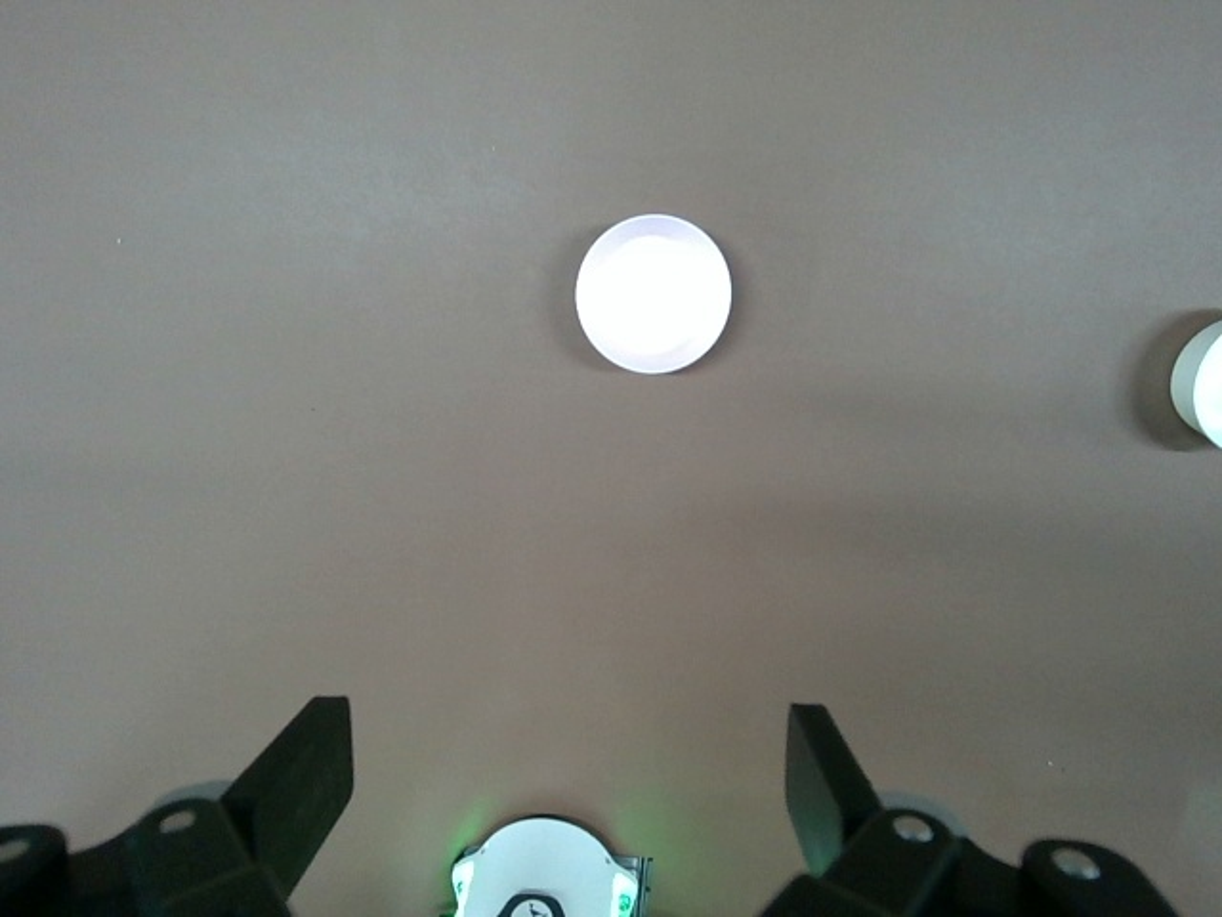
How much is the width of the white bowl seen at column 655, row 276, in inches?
Approx. 4.9 in.

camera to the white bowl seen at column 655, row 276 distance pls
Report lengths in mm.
Approx. 604 mm.

